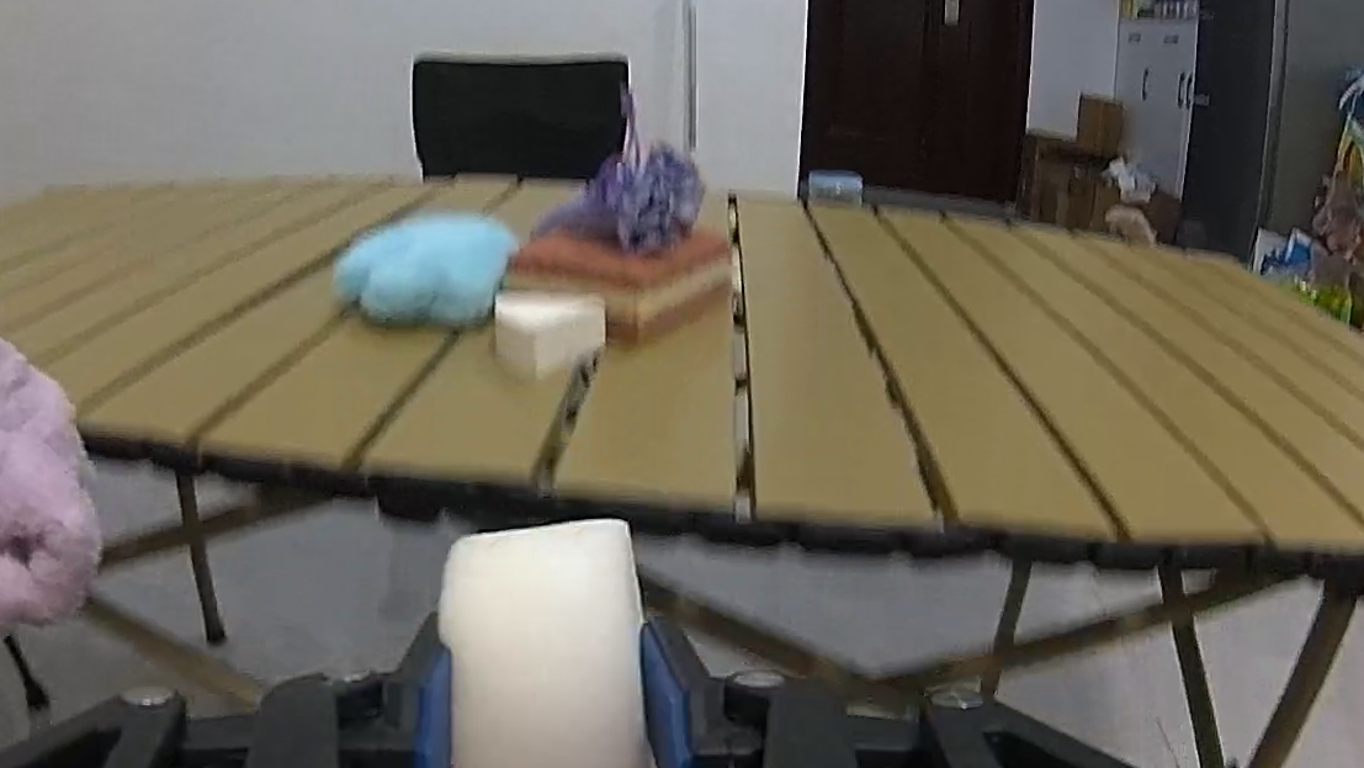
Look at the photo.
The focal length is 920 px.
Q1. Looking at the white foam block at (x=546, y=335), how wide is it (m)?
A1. Around 0.045 m across.

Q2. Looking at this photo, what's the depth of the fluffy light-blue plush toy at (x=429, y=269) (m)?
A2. I'd estimate 0.396 m.

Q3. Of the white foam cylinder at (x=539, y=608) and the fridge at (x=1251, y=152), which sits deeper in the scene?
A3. The fridge is the farther one.

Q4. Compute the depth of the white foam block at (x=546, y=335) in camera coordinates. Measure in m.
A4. Depth: 0.346 m.

